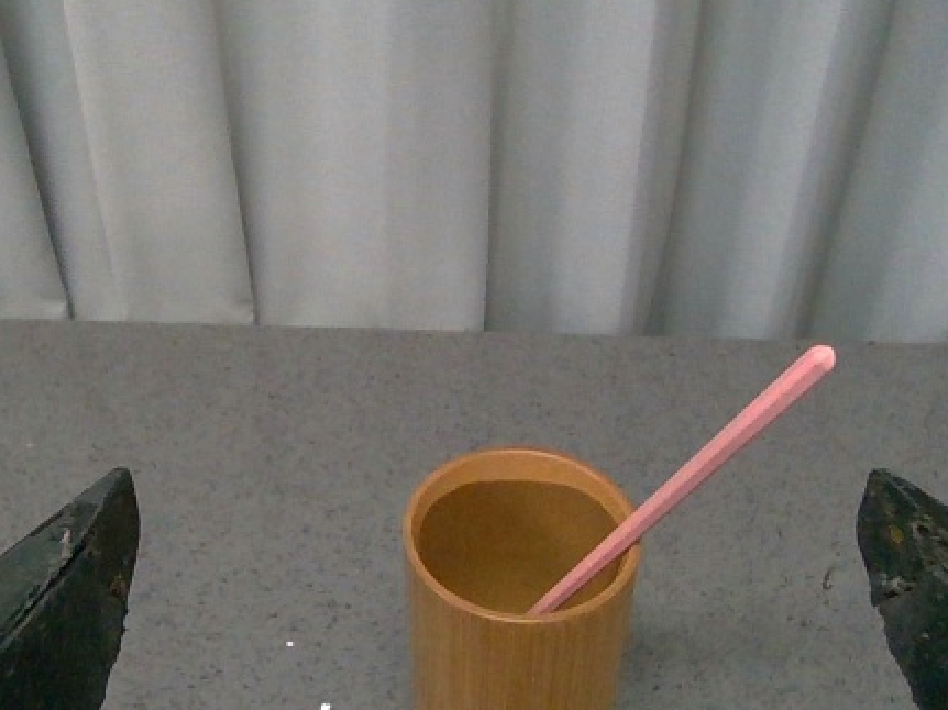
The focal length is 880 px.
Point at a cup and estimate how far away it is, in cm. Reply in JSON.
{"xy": [513, 686], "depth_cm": 29.0}
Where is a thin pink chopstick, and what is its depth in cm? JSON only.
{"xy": [817, 361], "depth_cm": 24.5}
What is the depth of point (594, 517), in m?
0.326
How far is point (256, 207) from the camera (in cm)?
62.8
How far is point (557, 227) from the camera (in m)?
0.629
